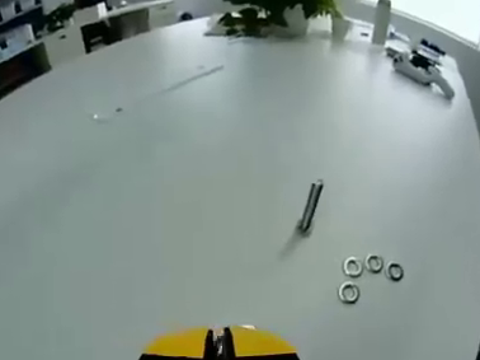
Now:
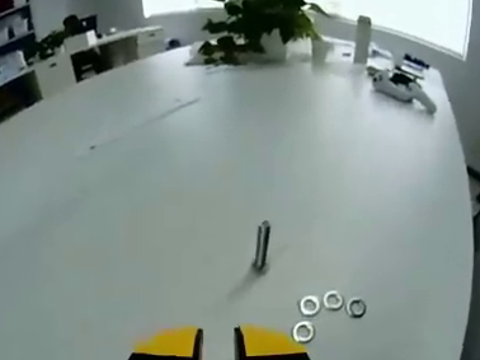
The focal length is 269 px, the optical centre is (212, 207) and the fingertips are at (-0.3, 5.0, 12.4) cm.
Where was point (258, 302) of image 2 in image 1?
[302, 263]
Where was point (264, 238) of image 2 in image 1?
[315, 197]
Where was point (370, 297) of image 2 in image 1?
[405, 261]
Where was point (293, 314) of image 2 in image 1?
[338, 274]
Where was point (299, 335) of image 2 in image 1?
[344, 295]
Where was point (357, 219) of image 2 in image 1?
[388, 189]
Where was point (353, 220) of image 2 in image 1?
[385, 190]
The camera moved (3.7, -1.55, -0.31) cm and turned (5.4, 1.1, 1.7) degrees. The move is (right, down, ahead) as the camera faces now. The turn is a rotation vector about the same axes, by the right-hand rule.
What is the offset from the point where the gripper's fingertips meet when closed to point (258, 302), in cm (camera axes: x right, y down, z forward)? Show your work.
In image 1: (302, 263)
Lens distortion: too large to triangulate
Depth by eye ≈ 21.8 cm
Right of the camera ≈ 3.9 cm
Down from the camera ≈ 8.1 cm
From the fingertips = (right, down, depth) - fingertips = (3.9, 8.1, 21.8) - (-0.3, 5.0, 12.4) = (4.2, 3.1, 9.4) cm
If I closed now, would that point be between the fingertips? no
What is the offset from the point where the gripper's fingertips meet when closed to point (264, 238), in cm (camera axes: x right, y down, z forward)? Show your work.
In image 1: (315, 197)
Lens distortion: too large to triangulate
Depth by eye ≈ 20.9 cm
Right of the camera = (x - centre x) * depth / focal length = (264 - 212) * 20.9 / 269 = 4.0 cm
Down from the camera = (y - centre y) * depth / focal length = (238 - 207) * 20.9 / 269 = 2.4 cm
From the fingertips = (right, down, depth) - fingertips = (4.0, 2.4, 20.9) - (-0.3, 5.0, 12.4) = (4.3, -2.6, 8.5) cm
If I closed now, would that point be between the fingertips? no
